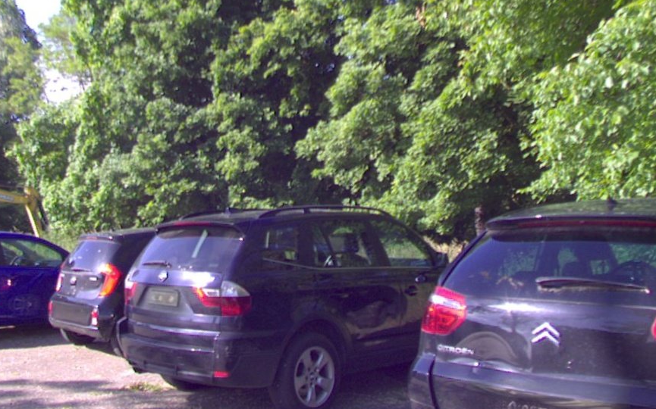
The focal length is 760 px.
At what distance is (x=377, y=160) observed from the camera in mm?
20147

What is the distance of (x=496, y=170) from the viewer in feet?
58.1

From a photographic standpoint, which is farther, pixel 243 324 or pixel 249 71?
pixel 249 71

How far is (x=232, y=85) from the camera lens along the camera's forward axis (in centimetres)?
2544

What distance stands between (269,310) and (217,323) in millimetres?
404

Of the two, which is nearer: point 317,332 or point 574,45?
point 317,332

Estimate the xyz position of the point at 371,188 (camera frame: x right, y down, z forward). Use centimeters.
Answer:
(125, -48, 2290)

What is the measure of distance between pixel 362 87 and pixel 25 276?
40.3ft

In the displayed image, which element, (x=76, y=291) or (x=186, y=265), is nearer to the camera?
(x=186, y=265)

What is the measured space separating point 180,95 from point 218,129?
300cm

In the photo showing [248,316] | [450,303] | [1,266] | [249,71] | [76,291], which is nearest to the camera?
[450,303]

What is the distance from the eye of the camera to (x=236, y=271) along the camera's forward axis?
571cm

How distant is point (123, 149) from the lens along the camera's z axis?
1220 inches

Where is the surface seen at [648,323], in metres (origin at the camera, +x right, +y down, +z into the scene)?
(1.38, 0.51, 3.49)

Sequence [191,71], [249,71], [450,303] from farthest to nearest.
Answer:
[191,71] → [249,71] → [450,303]

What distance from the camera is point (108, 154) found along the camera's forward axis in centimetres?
2961

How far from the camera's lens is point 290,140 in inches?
958

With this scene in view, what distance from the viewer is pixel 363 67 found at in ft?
78.0

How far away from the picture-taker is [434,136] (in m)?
18.2

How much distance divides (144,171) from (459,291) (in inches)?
842

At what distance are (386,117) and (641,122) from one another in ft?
32.6

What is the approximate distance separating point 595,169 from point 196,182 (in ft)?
47.0

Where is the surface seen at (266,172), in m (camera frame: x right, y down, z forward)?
(-2.31, -1.17, 27.81)
